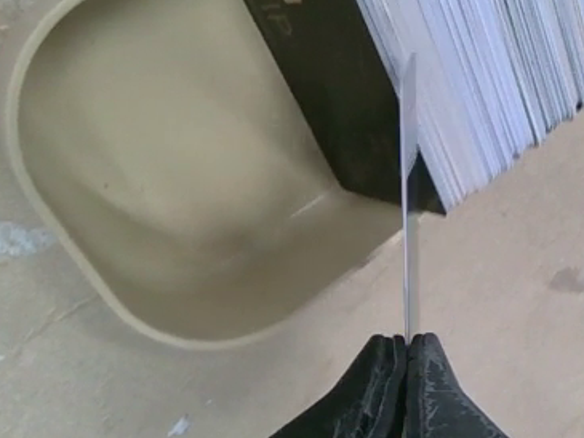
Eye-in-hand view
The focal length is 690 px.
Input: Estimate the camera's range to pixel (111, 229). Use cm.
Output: ~21.9cm
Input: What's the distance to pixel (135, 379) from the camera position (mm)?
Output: ~235mm
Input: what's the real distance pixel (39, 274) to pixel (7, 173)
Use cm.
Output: ~3.0cm
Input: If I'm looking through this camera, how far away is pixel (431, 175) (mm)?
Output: ~192mm
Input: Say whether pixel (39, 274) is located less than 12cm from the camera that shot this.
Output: no
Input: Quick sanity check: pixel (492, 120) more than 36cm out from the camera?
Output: no
